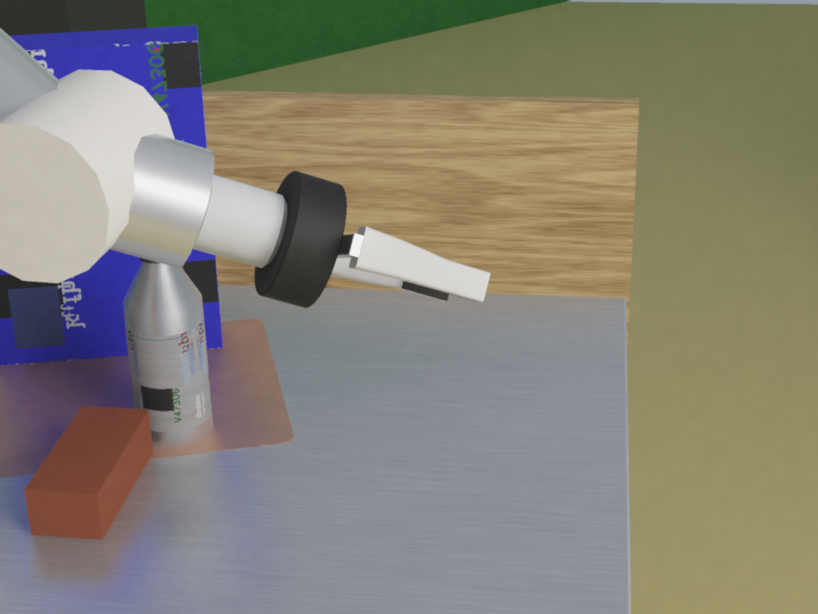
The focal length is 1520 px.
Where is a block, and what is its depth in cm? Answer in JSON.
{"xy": [89, 472], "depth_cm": 111.8}
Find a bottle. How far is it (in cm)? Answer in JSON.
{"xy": [168, 354], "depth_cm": 118.8}
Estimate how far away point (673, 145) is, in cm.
415.0
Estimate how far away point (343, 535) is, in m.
1.11
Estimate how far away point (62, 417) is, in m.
1.27
